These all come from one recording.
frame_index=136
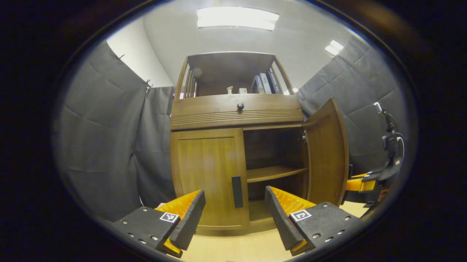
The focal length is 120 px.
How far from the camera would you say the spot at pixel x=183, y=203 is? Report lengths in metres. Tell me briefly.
The spot at pixel x=183, y=203 appears at a camera distance of 0.096 meters.
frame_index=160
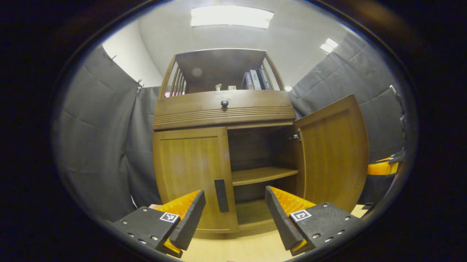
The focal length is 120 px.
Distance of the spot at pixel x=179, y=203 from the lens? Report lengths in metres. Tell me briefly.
The spot at pixel x=179, y=203 lies at roughly 0.094 meters from the camera.
